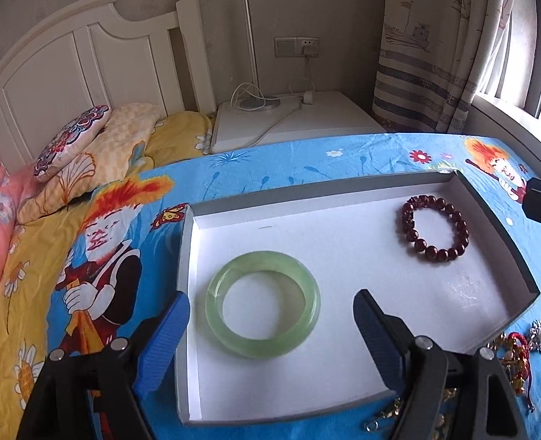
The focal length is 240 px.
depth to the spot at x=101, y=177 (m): 0.548
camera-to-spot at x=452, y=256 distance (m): 0.171
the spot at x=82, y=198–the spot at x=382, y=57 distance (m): 1.062
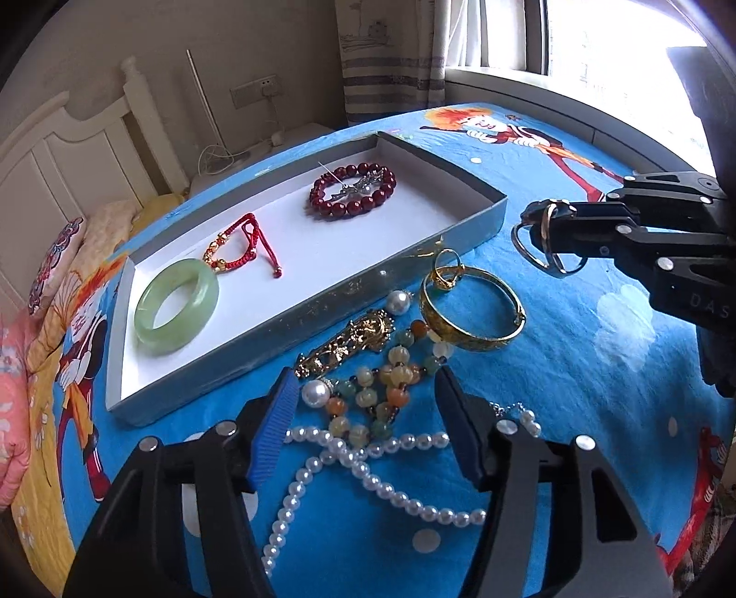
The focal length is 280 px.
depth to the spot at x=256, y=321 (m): 0.169
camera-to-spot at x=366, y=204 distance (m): 0.215
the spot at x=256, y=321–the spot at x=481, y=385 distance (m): 0.136
